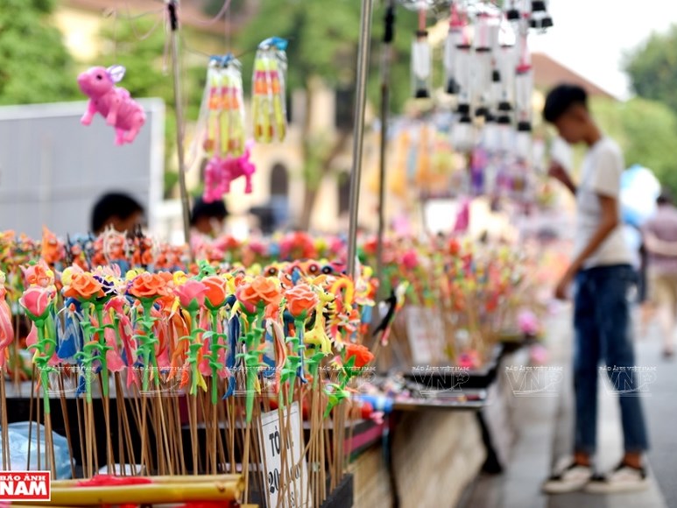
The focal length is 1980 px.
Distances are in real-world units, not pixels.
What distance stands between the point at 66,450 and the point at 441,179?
11077mm

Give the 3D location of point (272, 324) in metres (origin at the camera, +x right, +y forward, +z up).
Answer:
(-0.13, 3.98, -0.14)

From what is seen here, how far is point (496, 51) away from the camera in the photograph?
7121mm

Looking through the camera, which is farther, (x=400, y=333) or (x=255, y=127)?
(x=400, y=333)

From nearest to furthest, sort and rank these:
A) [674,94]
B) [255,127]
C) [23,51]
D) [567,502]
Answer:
[255,127] → [567,502] → [23,51] → [674,94]

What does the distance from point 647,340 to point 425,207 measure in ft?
30.4

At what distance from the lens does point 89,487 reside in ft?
11.8

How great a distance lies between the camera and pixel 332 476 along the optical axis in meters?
4.79

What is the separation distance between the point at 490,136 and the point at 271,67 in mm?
7924

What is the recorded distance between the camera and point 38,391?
13.6 feet

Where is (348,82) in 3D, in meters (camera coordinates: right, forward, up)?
(0.23, 47.85, 4.14)

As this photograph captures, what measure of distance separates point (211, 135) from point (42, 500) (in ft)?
9.75

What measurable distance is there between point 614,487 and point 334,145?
148 ft

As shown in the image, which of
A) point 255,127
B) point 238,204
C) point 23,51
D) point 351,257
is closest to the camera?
point 351,257

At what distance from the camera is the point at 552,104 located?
8381 mm

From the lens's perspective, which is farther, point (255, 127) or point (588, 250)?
point (588, 250)

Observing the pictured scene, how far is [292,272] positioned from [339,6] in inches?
1450

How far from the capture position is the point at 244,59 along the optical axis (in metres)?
29.9

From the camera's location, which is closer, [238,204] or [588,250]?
[588,250]

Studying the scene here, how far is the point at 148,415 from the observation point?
443 cm

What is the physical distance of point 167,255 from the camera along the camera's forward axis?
598cm

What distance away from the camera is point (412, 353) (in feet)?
28.8

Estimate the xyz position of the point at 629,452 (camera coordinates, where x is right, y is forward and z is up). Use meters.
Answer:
(1.21, 8.26, -0.83)
